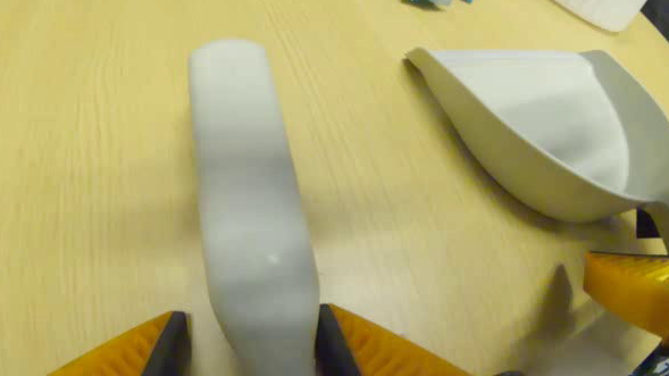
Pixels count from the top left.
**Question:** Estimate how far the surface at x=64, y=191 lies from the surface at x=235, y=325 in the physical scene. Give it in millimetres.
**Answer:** 131 millimeters

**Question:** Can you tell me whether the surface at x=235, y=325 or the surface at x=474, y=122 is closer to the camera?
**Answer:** The surface at x=235, y=325

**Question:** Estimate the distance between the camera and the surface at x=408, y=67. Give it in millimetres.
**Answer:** 232 millimeters

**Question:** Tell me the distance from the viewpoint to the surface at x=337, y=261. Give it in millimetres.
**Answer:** 167 millimeters

